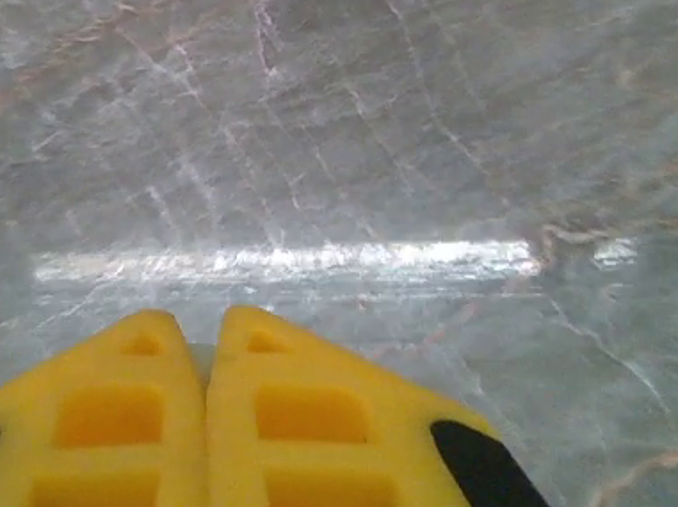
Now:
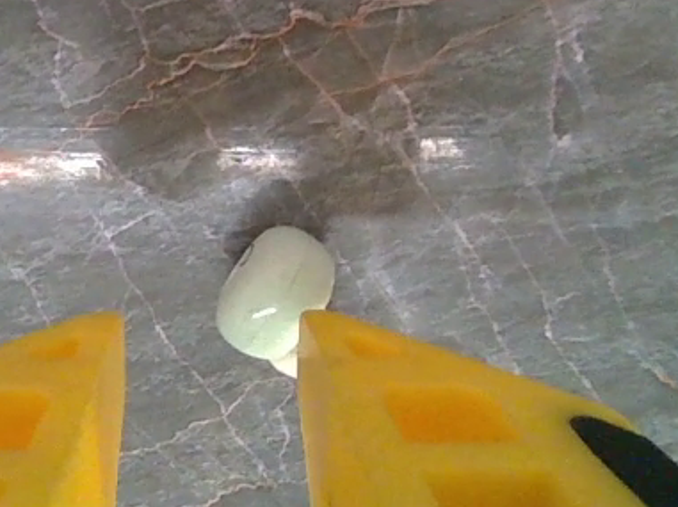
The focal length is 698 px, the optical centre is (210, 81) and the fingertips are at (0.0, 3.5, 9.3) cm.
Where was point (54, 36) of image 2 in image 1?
[4, 28]
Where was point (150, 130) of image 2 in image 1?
[54, 80]
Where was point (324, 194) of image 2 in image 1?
[150, 114]
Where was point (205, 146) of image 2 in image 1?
[84, 87]
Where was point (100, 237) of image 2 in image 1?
[31, 150]
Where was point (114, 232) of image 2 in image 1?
[39, 146]
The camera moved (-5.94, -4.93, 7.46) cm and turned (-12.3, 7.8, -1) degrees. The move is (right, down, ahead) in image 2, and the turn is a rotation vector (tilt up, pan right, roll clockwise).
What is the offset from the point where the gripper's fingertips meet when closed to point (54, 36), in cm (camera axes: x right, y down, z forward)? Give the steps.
Same point in image 1: (4, 28)
Lens distortion: small
Corrected for the turn = (4, 28) rotated by (12.3, -7.8, 1) degrees = (-114, -140)
Disparity in y = -140 - 36 = -176 px
Pixels from centre = -140 - 81 = -221 px
Depth = (focal length * move down - pixels from centre * move ahead) / disparity = (698 * (-4.93) - (-221) * 7.46) / (-176) = (-3441.14 - (-1648.66)) / (-176) = -1792.48 / (-176) = 10.2 cm
Right of the camera = (x - centre x) * depth / focal length = (54 - 210) * 10.2 / 698 = -2.3 cm
Down from the camera = (y - centre y) * depth / focal length = (36 - 81) * 10.2 / 698 = -0.7 cm
From the fingertips = (right, down, depth) - fingertips = (-2.3, -0.7, 10.2) - (0.0, 3.5, 9.3) = (-2.3, -4.2, 0.9) cm
Between the fingers? no
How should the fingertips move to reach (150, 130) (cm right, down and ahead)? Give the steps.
Same point in image 1: (54, 80)
Lens distortion: small
Corrected for the turn = (54, 80) rotated by (12.3, -7.8, 1) degrees = (-54, -80)
Disparity in y = -80 - 130 = -210 px
Pixels from centre = -80 - 81 = -161 px
Depth = (focal length * move down - pixels from centre * move ahead) / disparity = (698 * (-4.93) - (-161) * 7.46) / (-210) = (-3441.14 - (-1201.06)) / (-210) = -2240.08 / (-210) = 10.7 cm
Right of the camera = (x - centre x) * depth / focal length = (150 - 210) * 10.7 / 698 = -0.9 cm
Down from the camera = (y - centre y) * depth / focal length = (130 - 81) * 10.7 / 698 = 0.8 cm
From the fingertips = (right, down, depth) - fingertips = (-0.9, 0.8, 10.7) - (0.0, 3.5, 9.3) = (-0.9, -2.7, 1.4) cm
Between the fingers? no
